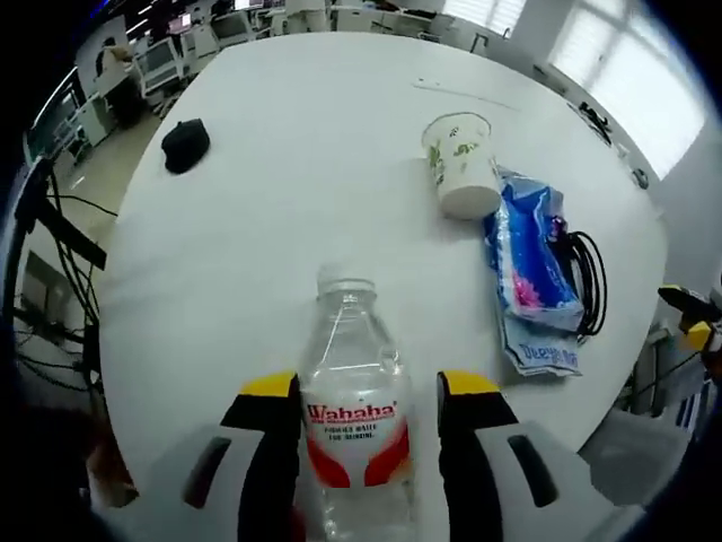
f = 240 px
Input: what is distance of the paper cup at pixel (460, 164) to the camera
Output: 162 millimetres
Input: Tell which is farther away: the blue packet at pixel (528, 254) or the surface at (419, 175).
Output: the surface at (419, 175)
Input: How far into the scene is the white table at pixel (282, 226), counting from the camera?
Output: 178 millimetres
Input: How far back from the lens is the surface at (324, 137)?
Output: 228 millimetres
Input: How far off is the surface at (301, 148) from whoever took this picture?
Output: 217 millimetres
Input: Could you figure out which of the surface at (211, 158) and the surface at (473, 363) is farther away?
Output: the surface at (211, 158)
